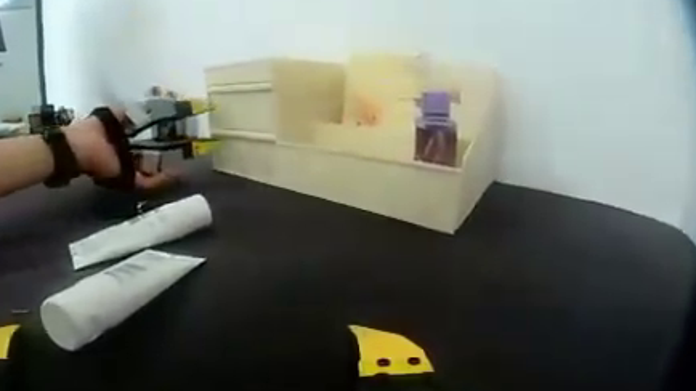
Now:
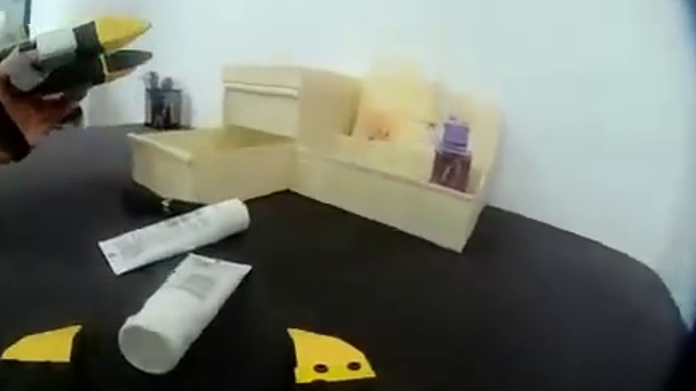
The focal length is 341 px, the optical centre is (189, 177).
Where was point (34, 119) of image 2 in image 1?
moved
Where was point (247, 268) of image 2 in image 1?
[199, 261]
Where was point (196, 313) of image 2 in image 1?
[117, 297]
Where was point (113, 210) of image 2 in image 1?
[88, 214]
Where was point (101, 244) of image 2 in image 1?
[71, 245]
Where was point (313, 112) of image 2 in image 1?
[290, 104]
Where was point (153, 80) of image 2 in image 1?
[156, 95]
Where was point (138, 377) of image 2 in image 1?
[59, 355]
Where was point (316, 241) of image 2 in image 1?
[285, 231]
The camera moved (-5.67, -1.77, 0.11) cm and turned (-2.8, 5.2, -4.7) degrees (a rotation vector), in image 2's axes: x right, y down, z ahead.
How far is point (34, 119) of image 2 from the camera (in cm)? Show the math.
Match in image 1: it moved, so can't triangulate
Depth by eye ≈ 31.1 cm
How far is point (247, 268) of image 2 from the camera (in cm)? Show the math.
Match in image 1: (199, 261)
Lens distortion: small
Without the rotation = (199, 261) rotated by (2.8, -5.2, 4.7) degrees = (162, 243)
Parallax in x = 162 − 247 = -85 px
Pixels from centre = 162 − 189 = -27 px
Depth = (focal length × move right − pixels from centre × move ahead) / parallax = (341 × (-5.67) − (-27) × 0.11) / (-85) = (-1933.47 − (-2.97)) / (-85) = -1930.5 / (-85) = 22.7 cm
